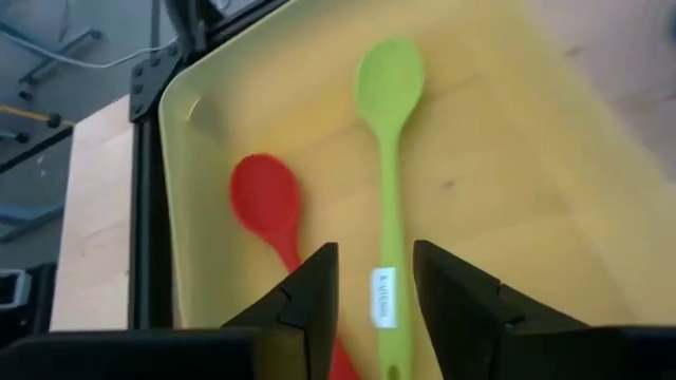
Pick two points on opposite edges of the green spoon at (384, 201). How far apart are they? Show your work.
Physical size ≈ 17.1 cm
Endpoints: (379, 353), (391, 40)
Size in pixels = √((391 - 379)² + (353 - 40)²) = 313 px
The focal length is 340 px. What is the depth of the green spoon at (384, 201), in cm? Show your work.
Depth = focal length × physical size / size in pixels = 340 × 17.1 / 313 = 18.6 cm
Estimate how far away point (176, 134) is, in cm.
20.3
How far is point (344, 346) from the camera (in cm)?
18.3
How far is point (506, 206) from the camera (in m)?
0.171
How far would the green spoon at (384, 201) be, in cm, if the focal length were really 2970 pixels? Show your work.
Depth = focal length × physical size / size in pixels = 2970 × 17.1 / 313 = 162.3 cm
